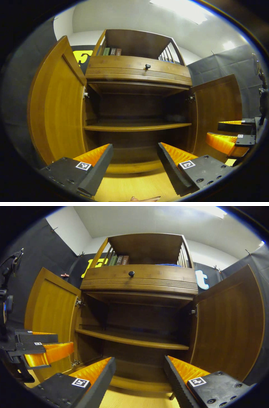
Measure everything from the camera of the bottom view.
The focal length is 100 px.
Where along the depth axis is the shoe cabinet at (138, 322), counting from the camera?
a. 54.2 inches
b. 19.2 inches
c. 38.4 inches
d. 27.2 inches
d
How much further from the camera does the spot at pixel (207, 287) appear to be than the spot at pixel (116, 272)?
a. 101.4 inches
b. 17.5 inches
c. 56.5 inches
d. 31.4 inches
b
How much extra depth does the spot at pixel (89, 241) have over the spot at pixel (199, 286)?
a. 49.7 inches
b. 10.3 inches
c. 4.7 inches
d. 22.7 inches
b
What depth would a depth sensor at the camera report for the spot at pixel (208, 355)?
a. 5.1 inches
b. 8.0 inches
b
